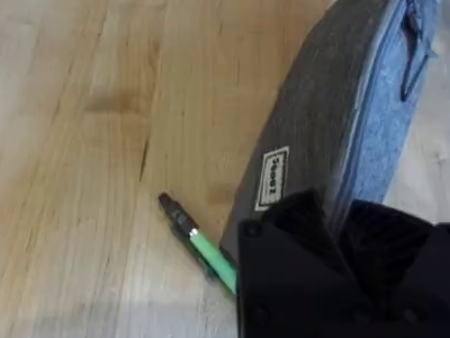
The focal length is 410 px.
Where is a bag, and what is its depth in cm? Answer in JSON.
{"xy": [330, 143], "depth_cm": 20.1}
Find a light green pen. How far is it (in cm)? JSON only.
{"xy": [185, 228], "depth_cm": 25.6}
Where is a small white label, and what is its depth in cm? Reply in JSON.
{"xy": [270, 188], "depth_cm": 22.2}
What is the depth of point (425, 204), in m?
0.285
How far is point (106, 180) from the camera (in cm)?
27.0
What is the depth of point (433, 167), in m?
0.297
